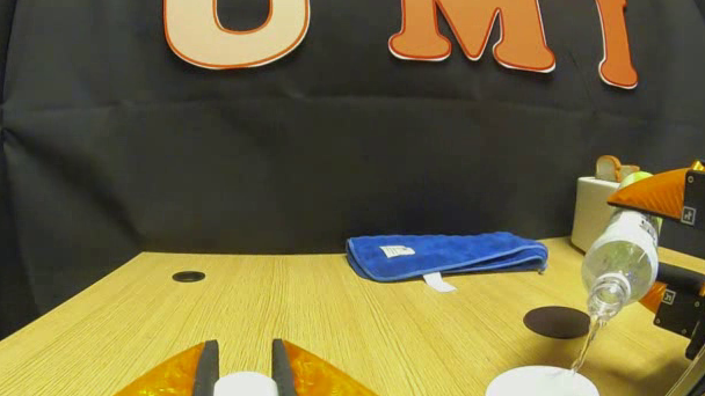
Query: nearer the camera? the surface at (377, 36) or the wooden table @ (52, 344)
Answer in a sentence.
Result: Between the surface at (377, 36) and the wooden table @ (52, 344), the one more in the foreground is the wooden table @ (52, 344).
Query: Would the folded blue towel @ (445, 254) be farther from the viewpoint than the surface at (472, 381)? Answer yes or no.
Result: Yes.
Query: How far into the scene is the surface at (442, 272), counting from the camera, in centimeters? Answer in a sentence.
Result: The distance from the camera to the surface at (442, 272) is 62.5 cm.
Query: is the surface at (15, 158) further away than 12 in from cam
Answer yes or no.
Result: Yes.
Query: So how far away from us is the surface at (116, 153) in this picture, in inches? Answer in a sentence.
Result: The distance from the camera to the surface at (116, 153) is 23.6 in.
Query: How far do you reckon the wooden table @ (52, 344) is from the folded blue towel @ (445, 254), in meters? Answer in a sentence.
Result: The direct distance between the wooden table @ (52, 344) and the folded blue towel @ (445, 254) works out to 0.619 m.
